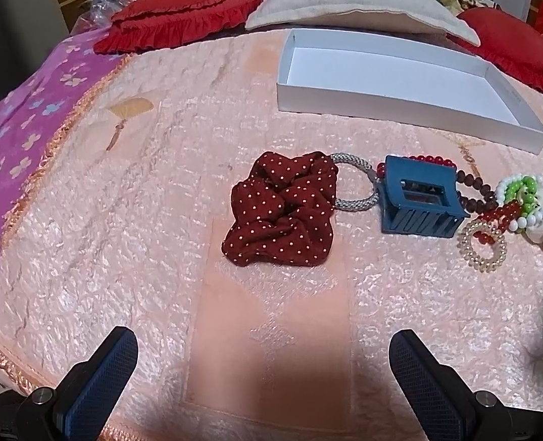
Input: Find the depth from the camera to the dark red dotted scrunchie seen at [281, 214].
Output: Approximately 8.0 inches.
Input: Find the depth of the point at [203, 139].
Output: Approximately 11.5 inches.
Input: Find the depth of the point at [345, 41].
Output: Approximately 16.4 inches.
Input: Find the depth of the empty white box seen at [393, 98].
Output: Approximately 11.0 inches.
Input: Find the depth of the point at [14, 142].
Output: Approximately 14.4 inches.
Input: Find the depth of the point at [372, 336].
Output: Approximately 6.6 inches.
